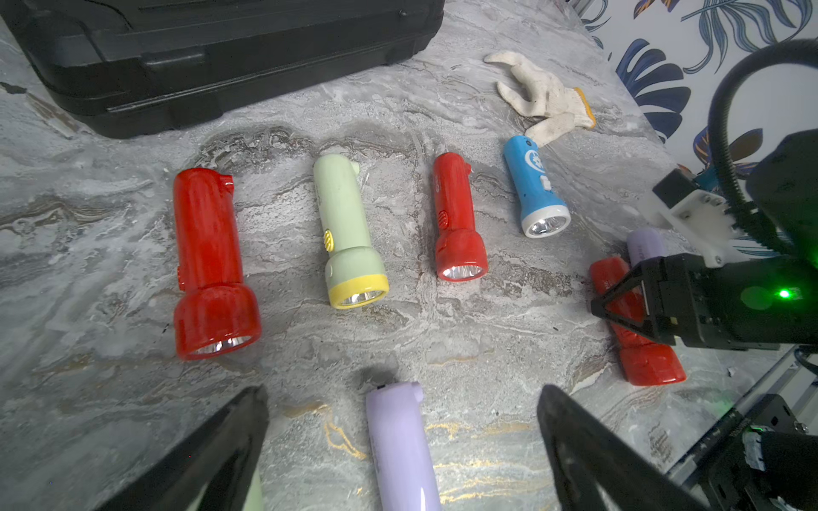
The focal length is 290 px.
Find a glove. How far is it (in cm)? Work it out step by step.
Position in the image: (560, 103)
Opposite edges: (515, 52), (566, 132)
Apparent span = √((566 - 515)² + (132 - 52)²) = 95 px
Real span ≈ 13.4 cm
Depth = focal length × real span / apparent span = 290 × 13.4 / 95 = 40.9 cm
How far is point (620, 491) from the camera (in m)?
0.063
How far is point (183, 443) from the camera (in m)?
0.070
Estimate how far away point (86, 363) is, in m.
0.175
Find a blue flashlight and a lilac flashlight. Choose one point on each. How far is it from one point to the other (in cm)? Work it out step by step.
Blue flashlight: at (543, 217), depth ≈ 29.3 cm
Lilac flashlight: at (407, 485), depth ≈ 18.0 cm
Gap in the image plane ≈ 21.9 cm
Depth gap = 29.3 - 18.0 = 11.3 cm
Total distance = √(gap in the image plane² + depth gap²) = √(21.9² + 11.3²) = 24.6 cm
